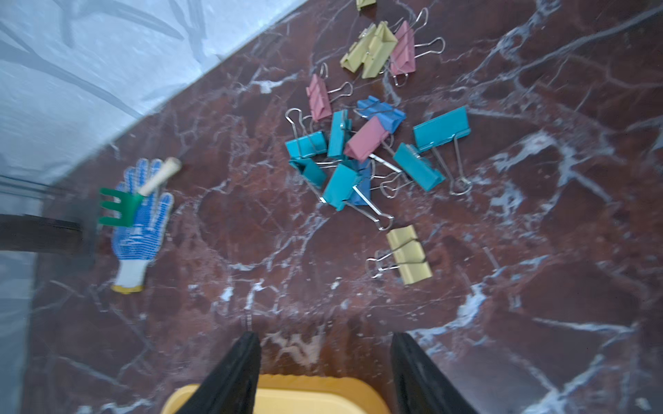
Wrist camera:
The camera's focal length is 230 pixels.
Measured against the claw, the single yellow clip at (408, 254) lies right.
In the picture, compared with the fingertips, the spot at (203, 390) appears lower.
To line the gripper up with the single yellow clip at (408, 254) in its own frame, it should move 8.2 centimeters right and 5.4 centimeters down.
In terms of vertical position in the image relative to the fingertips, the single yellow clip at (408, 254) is further up.
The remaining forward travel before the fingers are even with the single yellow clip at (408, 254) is 12.6 centimeters.
